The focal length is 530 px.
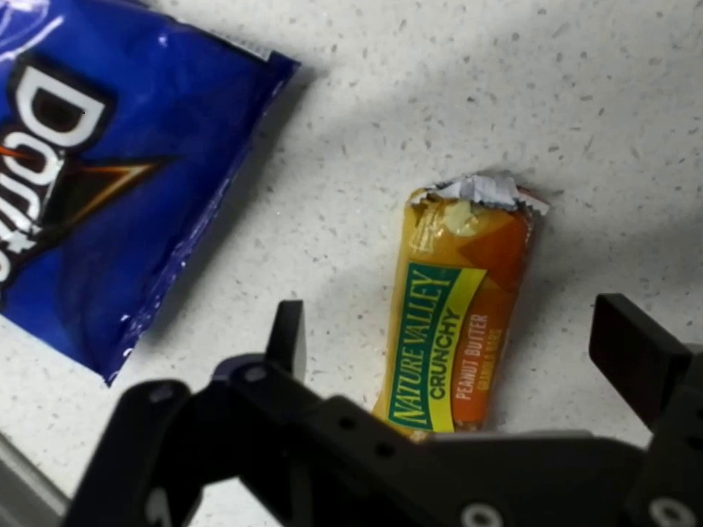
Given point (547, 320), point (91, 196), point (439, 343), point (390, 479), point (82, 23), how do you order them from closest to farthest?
point (390, 479) < point (82, 23) < point (91, 196) < point (439, 343) < point (547, 320)

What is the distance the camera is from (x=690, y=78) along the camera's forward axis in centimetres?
16.6

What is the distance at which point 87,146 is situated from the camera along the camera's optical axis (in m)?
0.150

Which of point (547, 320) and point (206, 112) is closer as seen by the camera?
point (206, 112)

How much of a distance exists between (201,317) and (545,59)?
15.4 centimetres

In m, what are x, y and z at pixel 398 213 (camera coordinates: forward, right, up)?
(0.189, 0.016, 0.018)

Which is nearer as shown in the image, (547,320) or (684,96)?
(684,96)

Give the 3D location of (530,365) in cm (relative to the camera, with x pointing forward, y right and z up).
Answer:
(21.5, 7.2, -4.1)

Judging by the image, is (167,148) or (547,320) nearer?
(167,148)

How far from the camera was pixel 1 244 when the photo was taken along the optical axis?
163 mm

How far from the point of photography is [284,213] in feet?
0.628

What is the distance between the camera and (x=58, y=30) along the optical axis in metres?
0.138

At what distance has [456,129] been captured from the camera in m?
0.176

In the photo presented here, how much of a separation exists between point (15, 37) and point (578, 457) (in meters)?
0.161

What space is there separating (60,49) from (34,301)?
82 millimetres

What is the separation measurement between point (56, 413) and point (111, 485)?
187 mm

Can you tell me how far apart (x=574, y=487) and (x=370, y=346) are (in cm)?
13.4

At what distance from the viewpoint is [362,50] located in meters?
0.167

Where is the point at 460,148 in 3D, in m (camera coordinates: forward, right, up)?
(0.178, 0.037, 0.039)

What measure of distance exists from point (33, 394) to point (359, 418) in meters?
0.204

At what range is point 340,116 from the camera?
0.577 feet

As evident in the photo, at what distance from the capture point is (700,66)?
6.46 inches

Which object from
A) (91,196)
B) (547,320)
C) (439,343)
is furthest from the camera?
(547,320)
